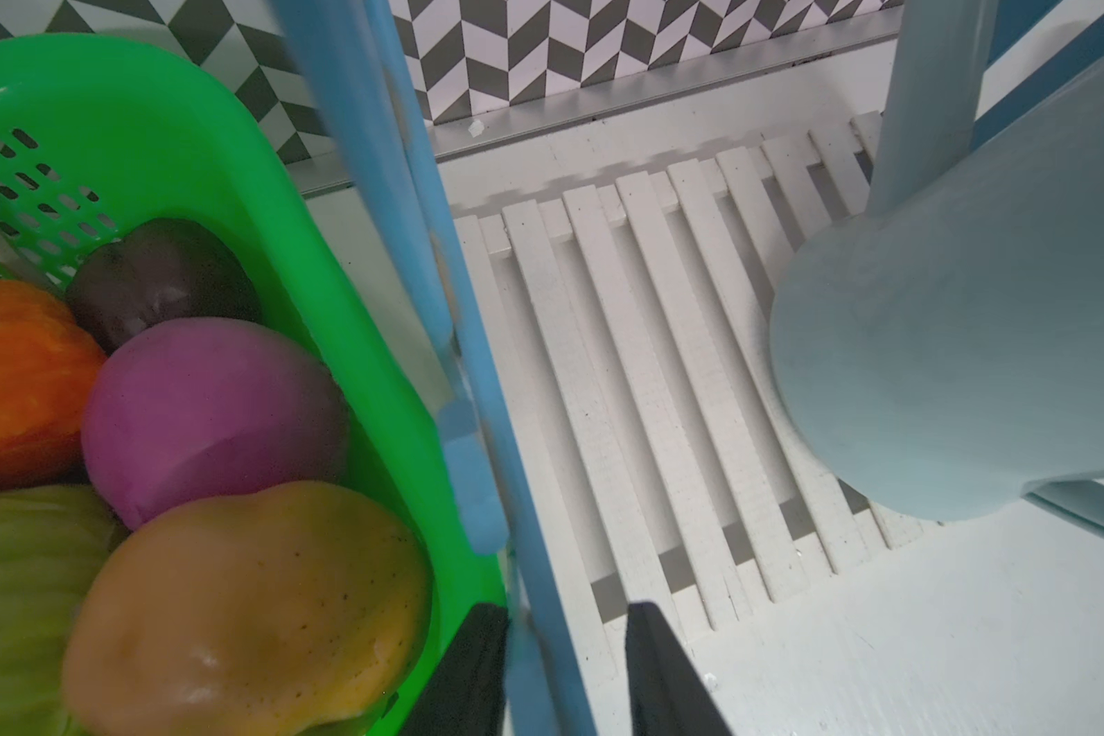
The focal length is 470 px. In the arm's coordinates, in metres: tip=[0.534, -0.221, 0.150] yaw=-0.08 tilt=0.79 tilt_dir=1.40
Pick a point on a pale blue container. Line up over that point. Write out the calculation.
Pale blue container: at (987, 336)
Where the gripper would land: (519, 592)
Error right in the image ~ 0.158 m
Error up in the image ~ 0.063 m
Image right, in the arm's axes = (cos(yaw), sin(yaw)) = (cos(-0.08), sin(-0.08)) = (0.997, -0.080)
Image up, in the arm's axes = (-sin(yaw), cos(yaw)) = (0.080, 0.997)
Move = error right * image right + error up * image up = 0.158 * (0.997, -0.080) + 0.063 * (0.080, 0.997) = (0.163, 0.050) m
Goal = tip + move = (0.534, -0.221) + (0.163, 0.050) = (0.697, -0.171) m
Distance to move = sqrt(0.163**2 + 0.050**2) = 0.170 m
Lined up already (within 0.02 m)? 0.170 >= 0.02, so no
